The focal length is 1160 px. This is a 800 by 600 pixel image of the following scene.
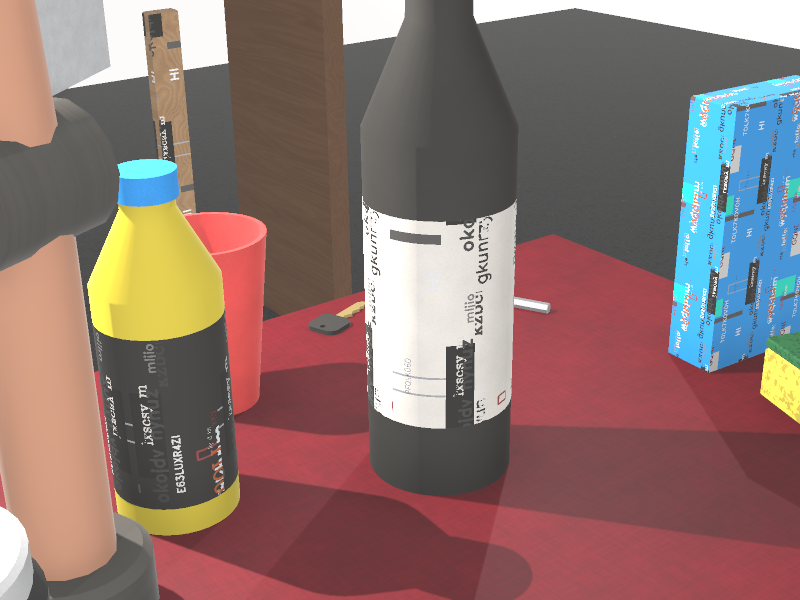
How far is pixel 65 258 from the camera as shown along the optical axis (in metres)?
0.437

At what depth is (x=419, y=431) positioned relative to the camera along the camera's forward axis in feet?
1.915

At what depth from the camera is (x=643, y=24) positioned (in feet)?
20.588

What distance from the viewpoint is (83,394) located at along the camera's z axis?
18.08 inches

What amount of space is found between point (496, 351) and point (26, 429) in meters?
0.232

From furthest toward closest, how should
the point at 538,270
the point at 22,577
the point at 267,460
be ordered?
the point at 538,270, the point at 267,460, the point at 22,577

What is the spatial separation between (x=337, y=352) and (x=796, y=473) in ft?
0.958

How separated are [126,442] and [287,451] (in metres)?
0.112

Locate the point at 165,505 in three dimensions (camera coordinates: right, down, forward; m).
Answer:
(-0.114, 0.100, 0.562)

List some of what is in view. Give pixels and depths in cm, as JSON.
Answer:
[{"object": "key", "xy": [334, 321], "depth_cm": 78.8}, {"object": "bottle", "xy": [163, 360], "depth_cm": 53.1}]

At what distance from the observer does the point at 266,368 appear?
0.732 meters

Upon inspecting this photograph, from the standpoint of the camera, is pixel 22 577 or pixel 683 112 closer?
pixel 22 577

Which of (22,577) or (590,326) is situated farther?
(590,326)

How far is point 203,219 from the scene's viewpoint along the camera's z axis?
0.686 metres

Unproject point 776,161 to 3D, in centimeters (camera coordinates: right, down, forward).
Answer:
(22.2, -8.2, 68.4)

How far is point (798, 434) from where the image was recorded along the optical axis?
0.648 meters

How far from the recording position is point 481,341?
1.862 ft

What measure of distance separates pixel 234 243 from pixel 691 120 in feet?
0.915
